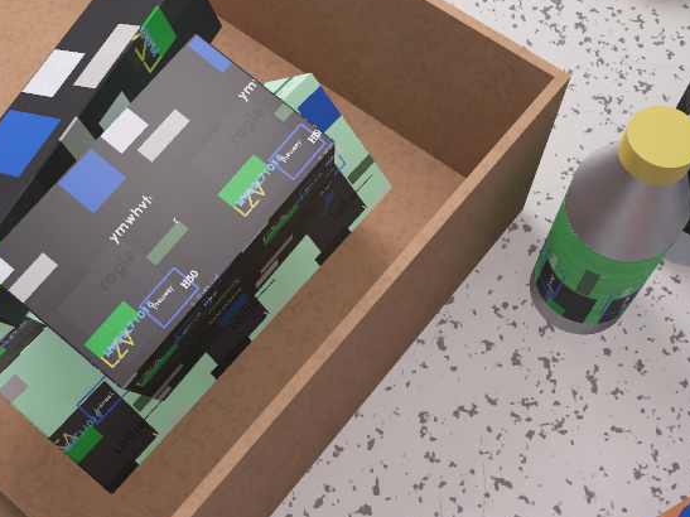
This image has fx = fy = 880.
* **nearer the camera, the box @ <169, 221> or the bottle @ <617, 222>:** the box
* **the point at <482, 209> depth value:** 41.3 cm
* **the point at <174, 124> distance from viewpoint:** 32.3 cm
